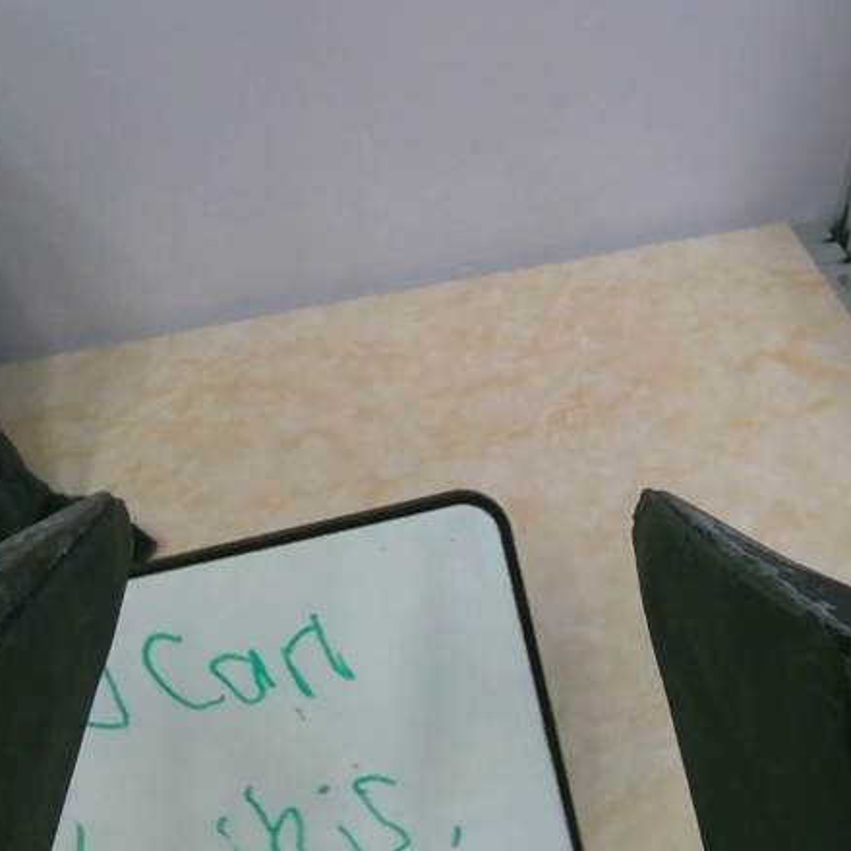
What's the straight-line gap from fingertip to the whiteboard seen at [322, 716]?
Answer: 0.252 meters.
